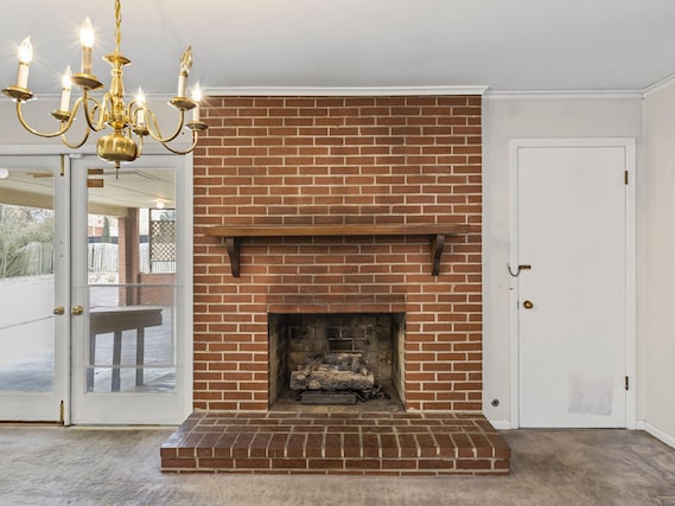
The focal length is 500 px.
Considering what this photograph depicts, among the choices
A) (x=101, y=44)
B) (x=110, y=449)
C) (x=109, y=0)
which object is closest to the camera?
(x=109, y=0)

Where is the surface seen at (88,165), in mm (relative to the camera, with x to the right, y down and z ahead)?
(-1734, -611, 3513)

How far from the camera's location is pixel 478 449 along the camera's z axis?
274 cm

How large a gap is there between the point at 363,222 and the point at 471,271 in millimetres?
798

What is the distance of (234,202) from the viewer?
337 centimetres

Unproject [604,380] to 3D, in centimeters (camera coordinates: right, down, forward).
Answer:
(182, 87, 341)

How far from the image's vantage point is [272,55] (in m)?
2.80

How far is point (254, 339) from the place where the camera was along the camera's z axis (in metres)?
3.36

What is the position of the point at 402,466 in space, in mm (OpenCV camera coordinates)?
(359, 1174, 2754)

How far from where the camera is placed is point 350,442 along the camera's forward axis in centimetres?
283

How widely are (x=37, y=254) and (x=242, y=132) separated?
1.68 metres

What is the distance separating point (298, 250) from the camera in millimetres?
3357

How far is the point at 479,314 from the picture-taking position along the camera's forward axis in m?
3.35

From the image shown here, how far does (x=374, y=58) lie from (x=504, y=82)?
944 millimetres

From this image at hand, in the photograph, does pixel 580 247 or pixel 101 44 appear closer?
pixel 101 44

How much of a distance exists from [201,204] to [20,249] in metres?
1.34

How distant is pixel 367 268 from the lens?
11.0ft

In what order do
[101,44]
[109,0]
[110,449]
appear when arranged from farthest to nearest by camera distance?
[110,449] > [101,44] > [109,0]

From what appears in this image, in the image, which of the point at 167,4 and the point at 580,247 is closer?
the point at 167,4

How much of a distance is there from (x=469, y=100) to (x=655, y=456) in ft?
8.18

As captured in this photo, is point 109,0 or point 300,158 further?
point 300,158

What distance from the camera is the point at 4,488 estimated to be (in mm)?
2646

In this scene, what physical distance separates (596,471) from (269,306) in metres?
2.16
